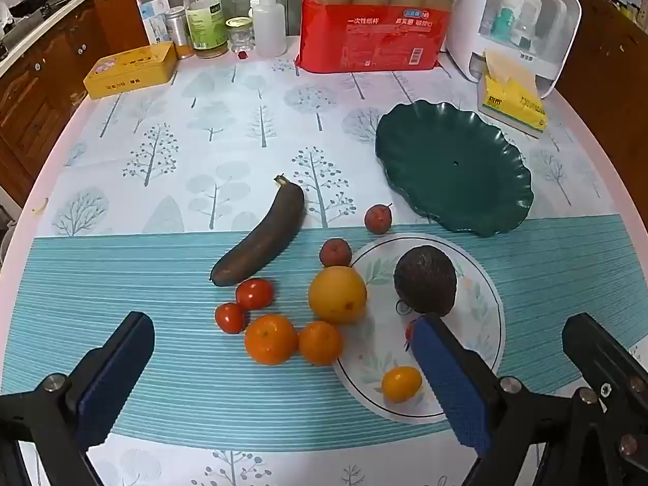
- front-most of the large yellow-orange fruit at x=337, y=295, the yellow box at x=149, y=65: The large yellow-orange fruit.
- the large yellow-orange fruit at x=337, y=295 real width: 2.0 inches.
